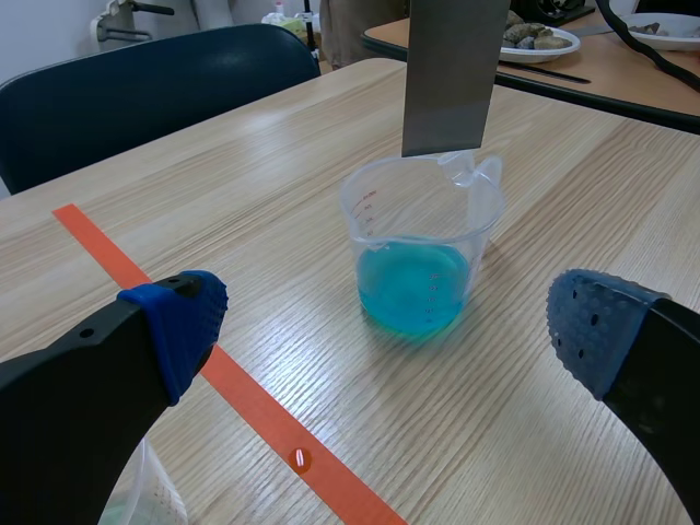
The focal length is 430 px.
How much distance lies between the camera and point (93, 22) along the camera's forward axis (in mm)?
1679

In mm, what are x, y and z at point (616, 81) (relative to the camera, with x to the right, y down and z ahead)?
(359, -259, 580)

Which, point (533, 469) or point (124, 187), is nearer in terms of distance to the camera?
point (533, 469)

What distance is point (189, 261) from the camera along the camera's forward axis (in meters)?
0.343

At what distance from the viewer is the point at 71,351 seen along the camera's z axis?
70 millimetres

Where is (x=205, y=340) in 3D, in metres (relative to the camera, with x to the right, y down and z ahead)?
(-0.036, 0.017, 0.105)

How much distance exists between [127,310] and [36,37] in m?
2.155

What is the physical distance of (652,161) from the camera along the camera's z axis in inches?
16.92

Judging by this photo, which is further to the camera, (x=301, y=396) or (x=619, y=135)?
(x=619, y=135)

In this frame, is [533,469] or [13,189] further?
[13,189]

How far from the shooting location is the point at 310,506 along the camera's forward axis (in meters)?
0.207

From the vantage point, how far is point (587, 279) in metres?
0.094

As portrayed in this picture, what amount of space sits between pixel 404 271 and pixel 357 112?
370mm

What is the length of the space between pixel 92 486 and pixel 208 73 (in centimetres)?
60.8

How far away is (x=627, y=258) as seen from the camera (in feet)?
1.069

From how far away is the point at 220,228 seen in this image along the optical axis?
375mm

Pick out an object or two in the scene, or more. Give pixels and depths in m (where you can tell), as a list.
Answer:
- beaker (421,257)
- strip (447,77): 0.193 m

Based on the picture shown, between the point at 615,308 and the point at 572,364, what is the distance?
21mm
